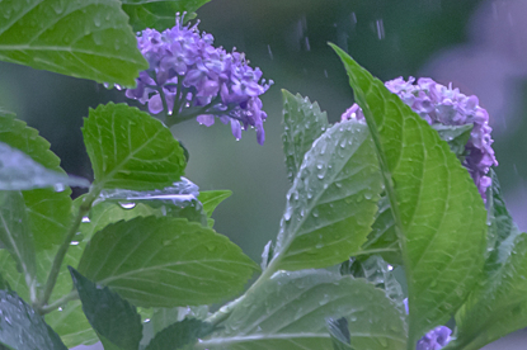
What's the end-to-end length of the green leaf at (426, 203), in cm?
around 14.9 cm
